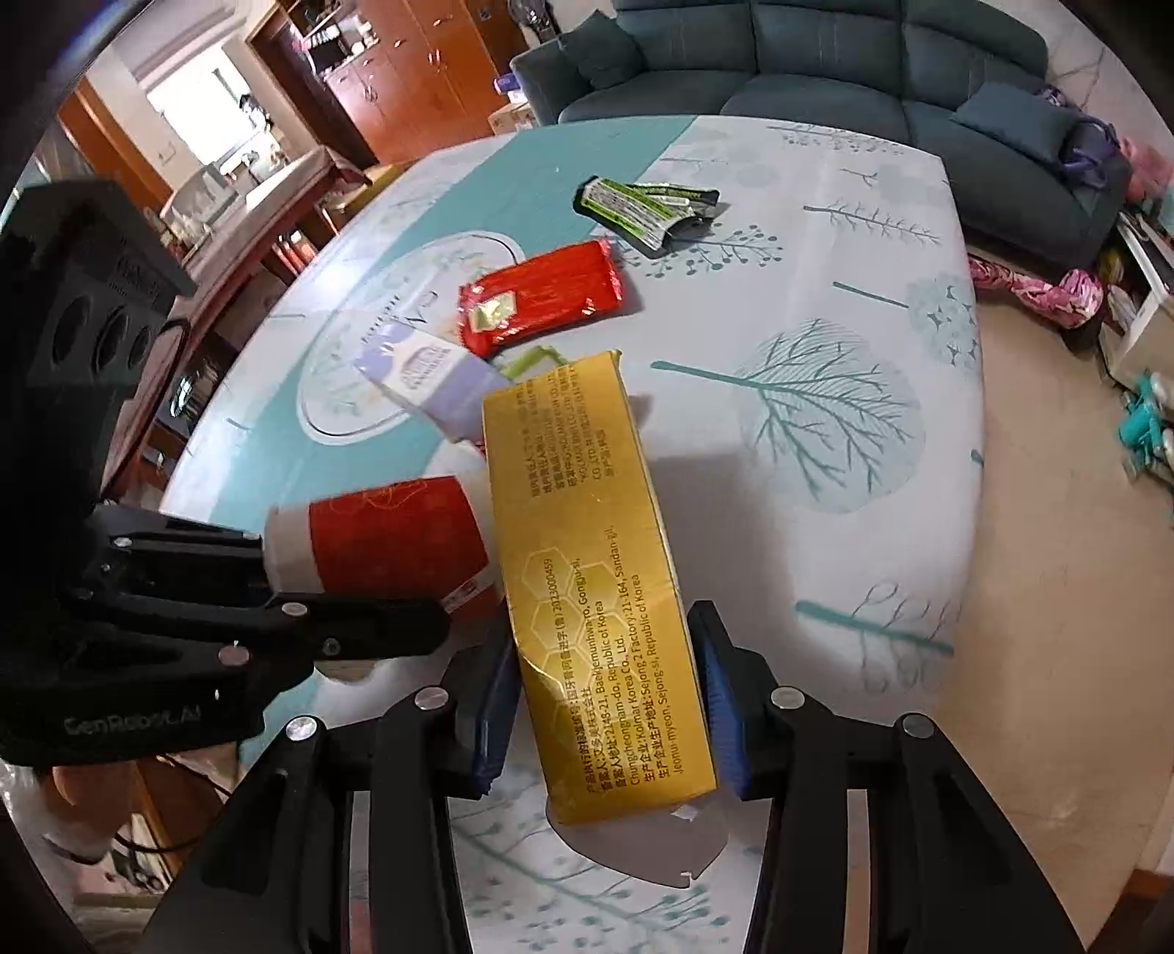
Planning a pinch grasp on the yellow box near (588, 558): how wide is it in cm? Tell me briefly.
A gripper closing on the yellow box near (588, 558) needs an opening of about 3.9 cm.
